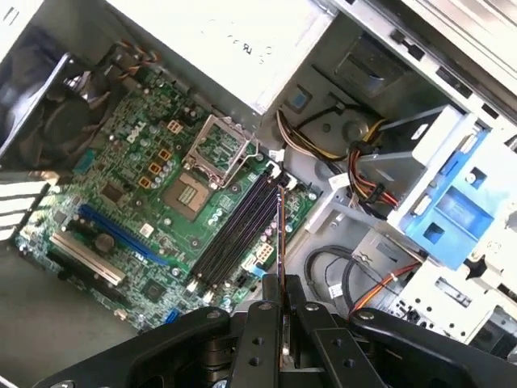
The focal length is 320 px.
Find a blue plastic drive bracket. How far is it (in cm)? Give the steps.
Pixel: (456, 206)
Opposite edges: (436, 176), (493, 219)
Size in the image = sqrt((493 - 436)^2 + (219 - 176)^2) = 71 px
True size: about 4.4 cm
Depth = focal length * true size / size in the image = 320 * 4.4 / 71 = 19.8 cm
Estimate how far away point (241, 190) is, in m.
0.350
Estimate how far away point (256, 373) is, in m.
0.076
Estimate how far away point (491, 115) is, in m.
0.198
